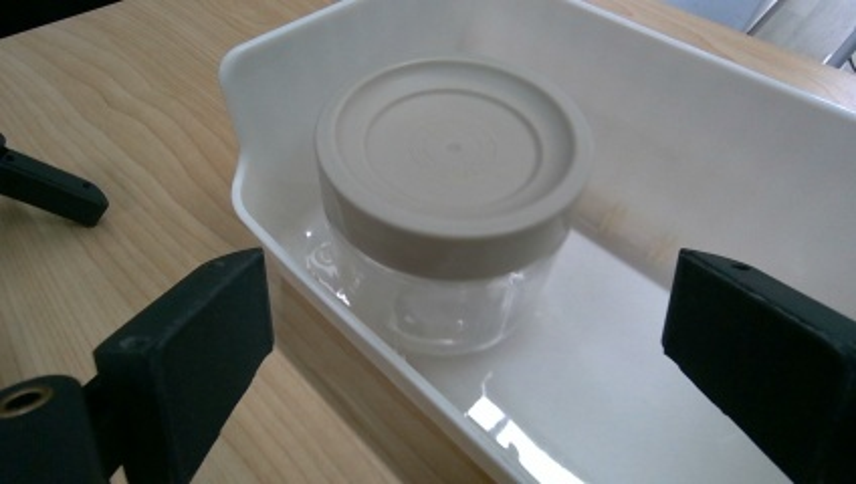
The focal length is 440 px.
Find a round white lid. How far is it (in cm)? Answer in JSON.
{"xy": [453, 142], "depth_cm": 13.1}
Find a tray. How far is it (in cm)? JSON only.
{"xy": [568, 408], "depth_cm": 16.8}
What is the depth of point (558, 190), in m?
0.113
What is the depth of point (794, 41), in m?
1.611
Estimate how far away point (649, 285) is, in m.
0.201
